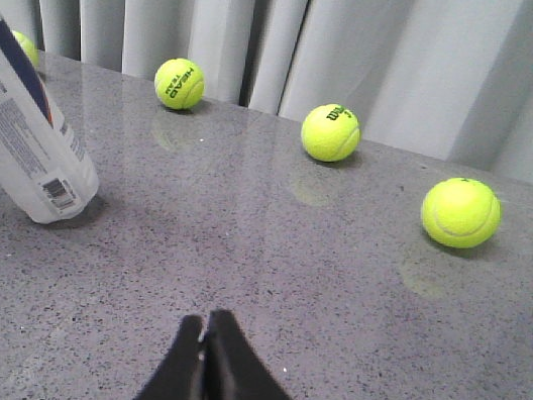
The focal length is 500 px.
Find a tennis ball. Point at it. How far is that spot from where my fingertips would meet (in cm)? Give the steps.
Where the fingertips would meet: pixel (219, 351), depth ~ 11.7 cm
Tennis ball: pixel (459, 210), depth ~ 44.5 cm
Ahead = object depth - fingertip depth = 44.5 - 11.7 = 32.8 cm
Right of the fingertips ~ 22.2 cm
Down from the fingertips ~ -3.6 cm
Total distance = sqrt(ahead**2 + right**2 + down**2) = sqrt(32.8**2 + 22.2**2 + (-3.6)**2) = 39.8 cm
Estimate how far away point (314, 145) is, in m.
0.575
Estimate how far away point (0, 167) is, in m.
0.367
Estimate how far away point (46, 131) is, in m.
0.350
